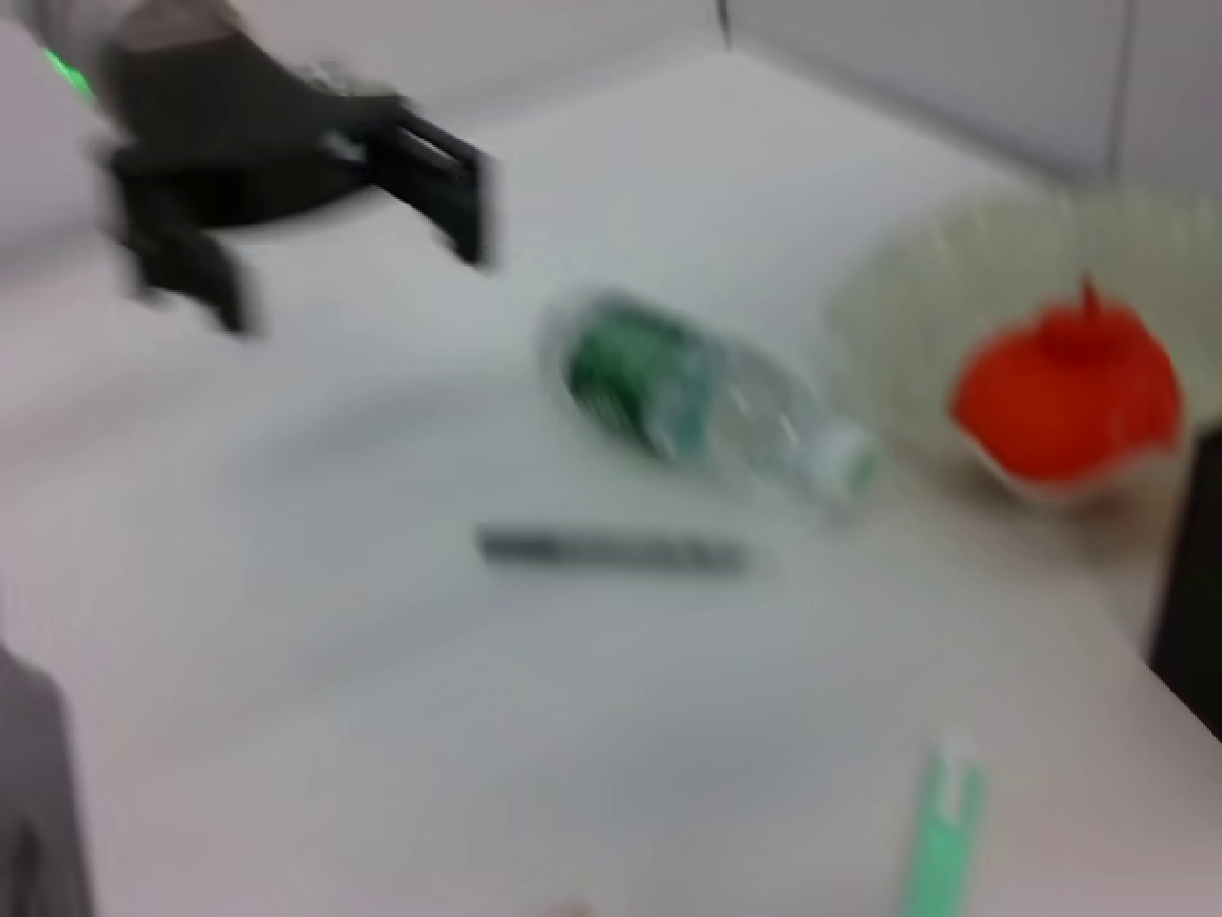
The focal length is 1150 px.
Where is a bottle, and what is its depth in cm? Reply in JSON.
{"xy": [697, 400], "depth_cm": 48.7}
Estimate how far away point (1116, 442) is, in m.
0.443
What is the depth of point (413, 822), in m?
0.405
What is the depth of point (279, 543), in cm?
53.1
